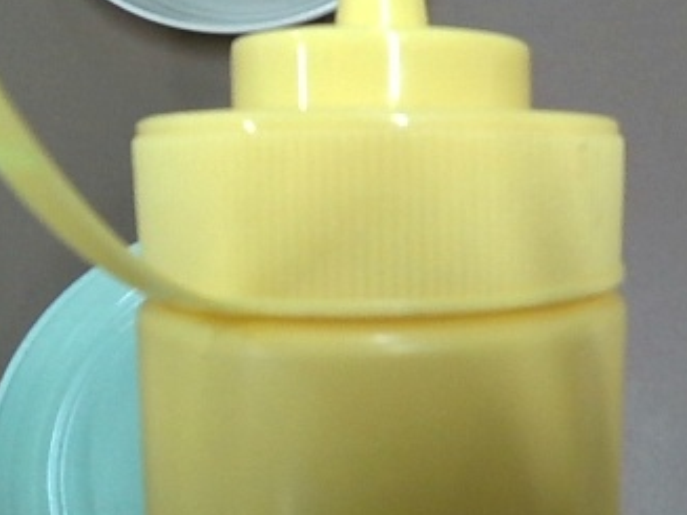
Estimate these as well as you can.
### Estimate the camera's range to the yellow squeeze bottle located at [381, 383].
I'd say 8.1 centimeters.

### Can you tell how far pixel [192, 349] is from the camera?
8.8 centimeters.

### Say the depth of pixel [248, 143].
8.2 centimeters from the camera.

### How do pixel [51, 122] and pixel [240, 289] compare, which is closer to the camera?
Pixel [240, 289] is closest.

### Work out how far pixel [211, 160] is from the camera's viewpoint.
The depth is 8.4 centimeters.

